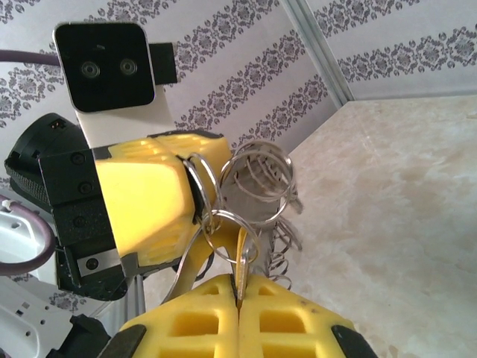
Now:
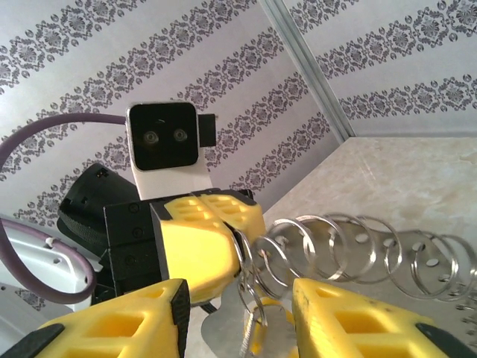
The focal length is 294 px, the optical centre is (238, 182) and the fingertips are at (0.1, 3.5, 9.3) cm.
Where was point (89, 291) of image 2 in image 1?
[45, 257]
